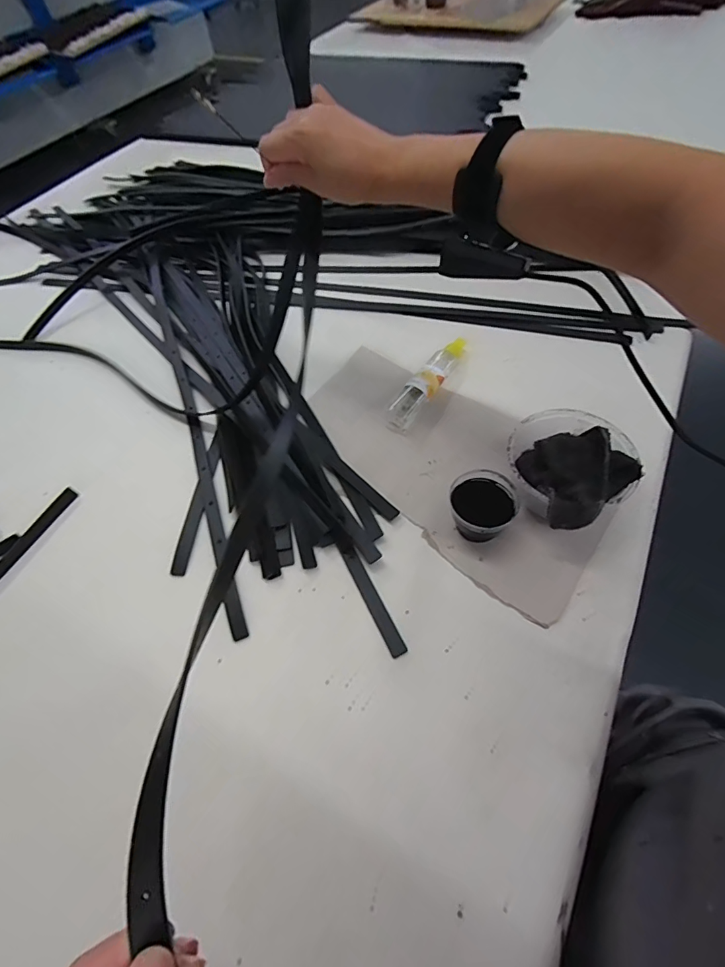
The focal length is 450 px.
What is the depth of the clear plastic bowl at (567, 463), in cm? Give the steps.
Edge pixels: (511, 466), (642, 466)
True span ≈ 12.9 cm
Span in the image = 642 - 511 = 131 px
Depth = focal length · true span / span in the image = 450 · 12.9 / 131 = 44.3 cm
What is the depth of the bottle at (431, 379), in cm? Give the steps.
Edge pixels: (461, 338), (391, 426)
True span ≈ 14.0 cm
Span in the image = √((461 - 391)² + (426 - 338)²) = 112 px
Depth = focal length · true span / span in the image = 450 · 14.0 / 112 = 56.2 cm
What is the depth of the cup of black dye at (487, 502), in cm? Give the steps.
Edge pixels: (483, 470), (483, 542)
True span ≈ 7.0 cm
Span in the image = 542 - 470 = 72 px
Depth = focal length · true span / span in the image = 450 · 7.0 / 72 = 43.8 cm
